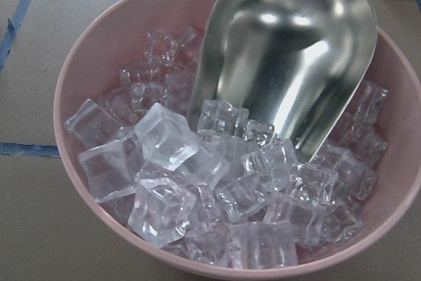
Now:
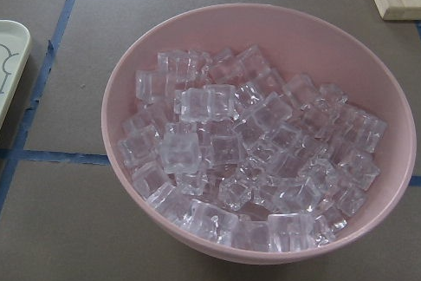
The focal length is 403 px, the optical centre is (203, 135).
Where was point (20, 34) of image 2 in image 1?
out of view
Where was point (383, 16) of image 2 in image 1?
out of view
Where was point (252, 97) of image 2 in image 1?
moved
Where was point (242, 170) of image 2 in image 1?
moved
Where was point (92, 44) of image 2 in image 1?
[57, 23]
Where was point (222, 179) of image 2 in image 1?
moved
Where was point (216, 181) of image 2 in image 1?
moved
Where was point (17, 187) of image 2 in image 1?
out of view
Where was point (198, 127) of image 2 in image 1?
moved
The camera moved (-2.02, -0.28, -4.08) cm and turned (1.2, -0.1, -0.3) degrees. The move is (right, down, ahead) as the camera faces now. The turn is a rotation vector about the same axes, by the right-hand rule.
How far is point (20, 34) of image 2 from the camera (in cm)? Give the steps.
Same point in image 1: out of view, so can't triangulate
Depth: about 41.9 cm
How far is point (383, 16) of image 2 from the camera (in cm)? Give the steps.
Same point in image 1: out of view, so can't triangulate
Depth: about 45.8 cm
